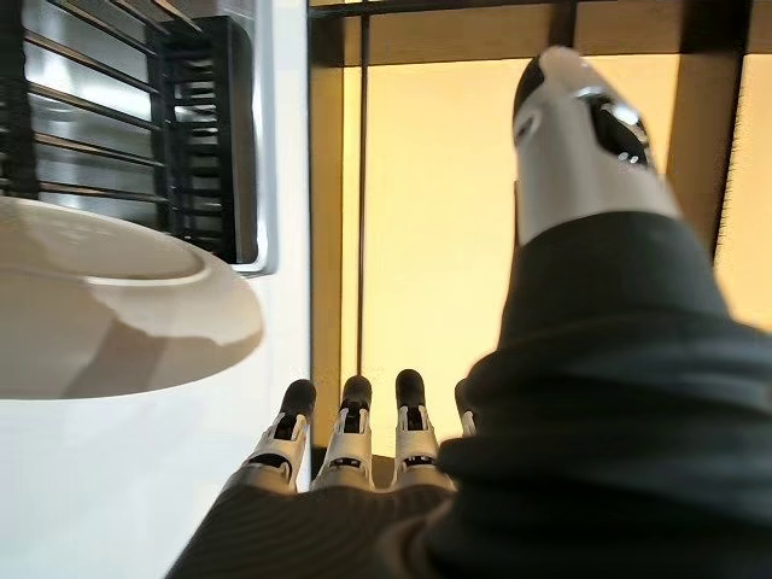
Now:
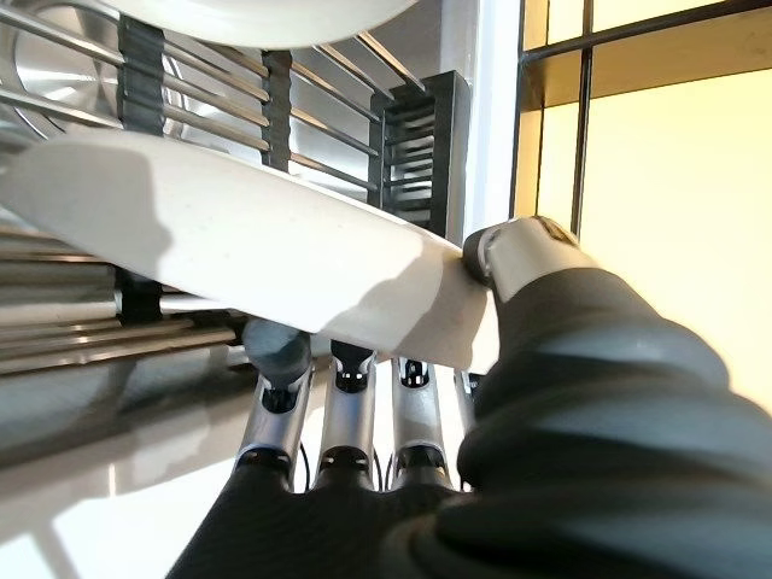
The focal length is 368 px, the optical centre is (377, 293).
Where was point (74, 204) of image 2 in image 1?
out of view
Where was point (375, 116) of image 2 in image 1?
[151, 50]
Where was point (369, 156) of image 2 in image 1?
[149, 94]
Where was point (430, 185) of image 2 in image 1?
[216, 131]
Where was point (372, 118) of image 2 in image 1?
[147, 53]
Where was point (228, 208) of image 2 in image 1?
out of view
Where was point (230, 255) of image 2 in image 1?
out of view
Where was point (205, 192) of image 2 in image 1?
out of view
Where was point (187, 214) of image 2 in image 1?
out of view
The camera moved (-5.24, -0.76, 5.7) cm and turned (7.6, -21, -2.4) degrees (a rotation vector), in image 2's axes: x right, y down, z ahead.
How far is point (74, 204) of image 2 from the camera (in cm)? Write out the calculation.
Same point in image 1: out of view, so can't triangulate
Depth ≈ 8.7 cm
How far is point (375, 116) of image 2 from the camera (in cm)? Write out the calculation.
Same point in image 1: (151, 50)
Lens distortion: small
Without the rotation = (151, 50) rotated by (-7.6, 21, 2.4) degrees = (324, 135)
Parallax in x = 324 − 375 = -51 px
Pixels from centre = 324 − 377 = -53 px
Depth = (focal length × move right − pixels from centre × move ahead) / parallax = (368 × (-5.24) − (-53) × 5.7) / (-51) = (-1928.32 − (-302.1)) / (-51) = -1626.22 / (-51) = 31.9 cm
